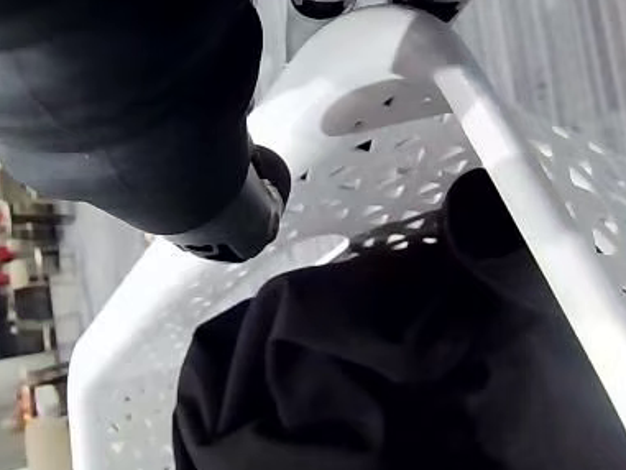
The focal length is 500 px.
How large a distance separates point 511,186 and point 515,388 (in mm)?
80

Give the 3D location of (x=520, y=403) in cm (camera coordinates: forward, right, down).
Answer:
(16.2, 6.0, 5.0)

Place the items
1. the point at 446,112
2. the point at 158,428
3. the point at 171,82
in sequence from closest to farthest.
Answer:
the point at 171,82 → the point at 446,112 → the point at 158,428

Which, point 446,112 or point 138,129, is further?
point 446,112

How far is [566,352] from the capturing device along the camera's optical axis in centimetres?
15.0

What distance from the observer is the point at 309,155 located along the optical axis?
0.445 ft

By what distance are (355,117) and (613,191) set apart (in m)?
0.069

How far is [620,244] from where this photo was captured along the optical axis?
122 mm

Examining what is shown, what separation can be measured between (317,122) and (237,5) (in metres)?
0.070

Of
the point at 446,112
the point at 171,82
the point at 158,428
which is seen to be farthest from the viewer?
the point at 158,428

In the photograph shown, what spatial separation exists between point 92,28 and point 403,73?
0.264 ft

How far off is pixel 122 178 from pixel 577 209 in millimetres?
98

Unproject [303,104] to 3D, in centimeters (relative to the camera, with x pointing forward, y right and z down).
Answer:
(12.1, -0.3, -3.2)

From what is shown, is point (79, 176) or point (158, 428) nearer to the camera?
point (79, 176)

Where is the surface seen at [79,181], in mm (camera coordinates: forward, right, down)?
(61, -30, -7)

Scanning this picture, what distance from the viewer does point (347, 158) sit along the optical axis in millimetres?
144

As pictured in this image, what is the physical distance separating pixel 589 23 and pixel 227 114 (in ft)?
2.748

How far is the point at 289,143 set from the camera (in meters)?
0.129

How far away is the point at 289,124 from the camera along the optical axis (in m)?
0.124

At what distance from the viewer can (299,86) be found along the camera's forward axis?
0.394 feet

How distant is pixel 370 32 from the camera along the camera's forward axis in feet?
0.368

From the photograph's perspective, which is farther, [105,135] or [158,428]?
[158,428]

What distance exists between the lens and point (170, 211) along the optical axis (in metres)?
0.072
